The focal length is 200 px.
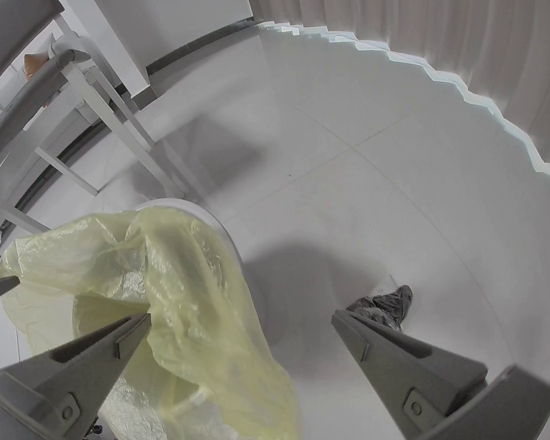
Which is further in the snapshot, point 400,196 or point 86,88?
point 400,196

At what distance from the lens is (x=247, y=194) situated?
488 mm

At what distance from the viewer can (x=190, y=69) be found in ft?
3.493

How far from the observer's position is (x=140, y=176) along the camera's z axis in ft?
1.999

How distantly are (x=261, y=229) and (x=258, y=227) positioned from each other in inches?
0.41

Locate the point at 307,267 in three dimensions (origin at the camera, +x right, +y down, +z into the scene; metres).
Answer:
(0.065, 0.092, 0.385)

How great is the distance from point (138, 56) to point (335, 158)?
1834 mm

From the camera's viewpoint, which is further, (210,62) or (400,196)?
(210,62)

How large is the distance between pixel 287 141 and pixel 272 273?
0.370 meters

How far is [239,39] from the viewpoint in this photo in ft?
4.092

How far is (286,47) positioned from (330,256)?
1223 millimetres

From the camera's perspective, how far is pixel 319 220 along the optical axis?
1.404 feet

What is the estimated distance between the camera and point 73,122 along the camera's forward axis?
67.2cm

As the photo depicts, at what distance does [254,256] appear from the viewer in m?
0.411

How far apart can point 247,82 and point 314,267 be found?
0.840 m

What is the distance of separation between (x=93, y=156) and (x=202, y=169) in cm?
86.1

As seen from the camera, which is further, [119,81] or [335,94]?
[119,81]

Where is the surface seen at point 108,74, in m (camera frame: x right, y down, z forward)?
(-1.265, -1.185, 0.991)

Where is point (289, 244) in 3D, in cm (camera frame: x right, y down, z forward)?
(3.0, 5.1, 41.2)

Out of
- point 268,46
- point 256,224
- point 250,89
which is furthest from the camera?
point 268,46

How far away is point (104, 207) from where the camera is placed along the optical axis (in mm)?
576

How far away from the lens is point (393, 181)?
44.3 centimetres

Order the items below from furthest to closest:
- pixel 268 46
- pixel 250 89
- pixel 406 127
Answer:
pixel 268 46
pixel 250 89
pixel 406 127
